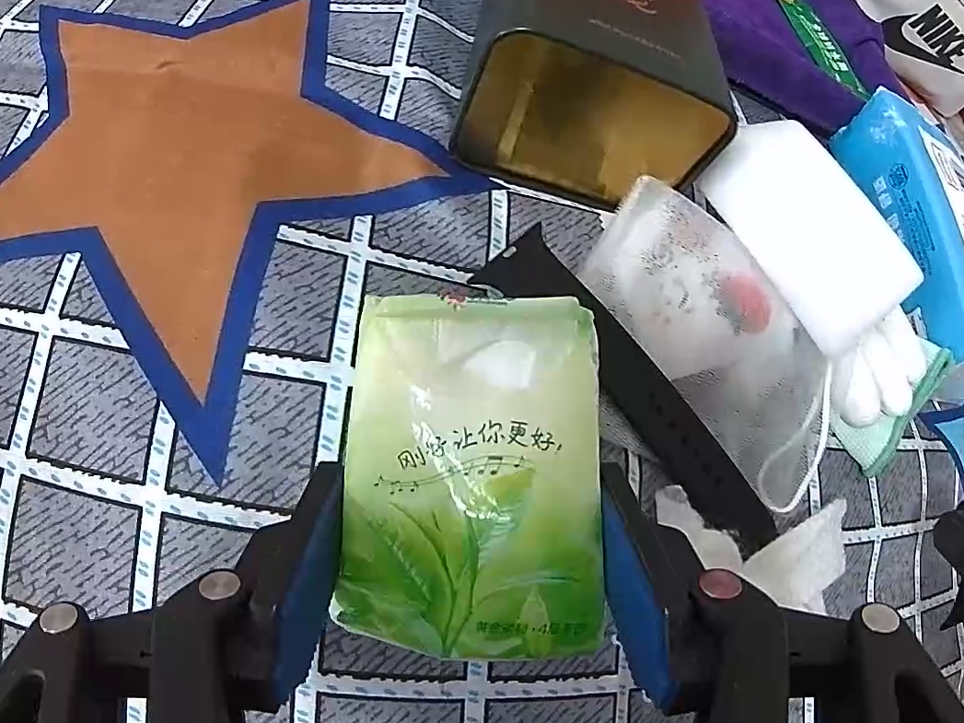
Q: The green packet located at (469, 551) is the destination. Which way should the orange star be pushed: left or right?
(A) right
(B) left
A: A
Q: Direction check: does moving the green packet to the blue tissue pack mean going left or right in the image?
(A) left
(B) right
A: B
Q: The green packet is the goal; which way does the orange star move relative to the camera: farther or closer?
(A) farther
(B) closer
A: B
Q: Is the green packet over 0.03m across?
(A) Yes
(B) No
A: A
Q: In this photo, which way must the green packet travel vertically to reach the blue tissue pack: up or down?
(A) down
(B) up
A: B
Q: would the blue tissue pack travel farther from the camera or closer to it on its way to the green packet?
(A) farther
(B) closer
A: B
